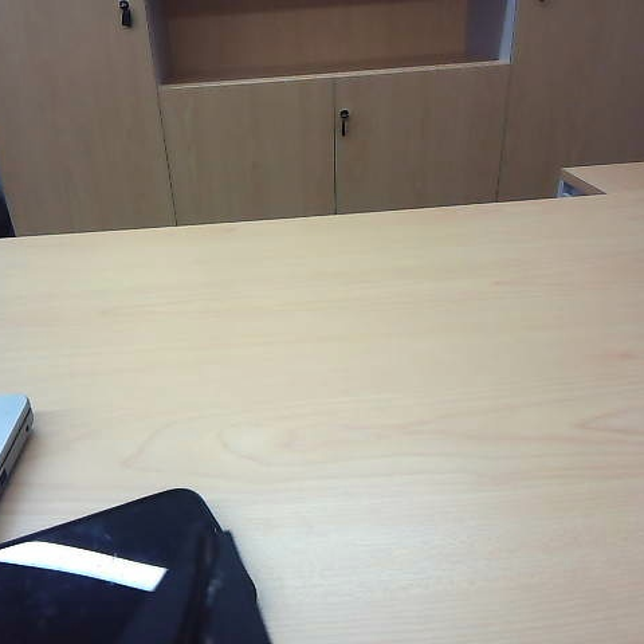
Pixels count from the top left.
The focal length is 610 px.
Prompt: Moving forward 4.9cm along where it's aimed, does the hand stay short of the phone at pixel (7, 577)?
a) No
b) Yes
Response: b) Yes

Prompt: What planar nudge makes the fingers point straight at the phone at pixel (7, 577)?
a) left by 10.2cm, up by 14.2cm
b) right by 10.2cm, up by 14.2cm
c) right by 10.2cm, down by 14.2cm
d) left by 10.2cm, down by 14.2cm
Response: d) left by 10.2cm, down by 14.2cm

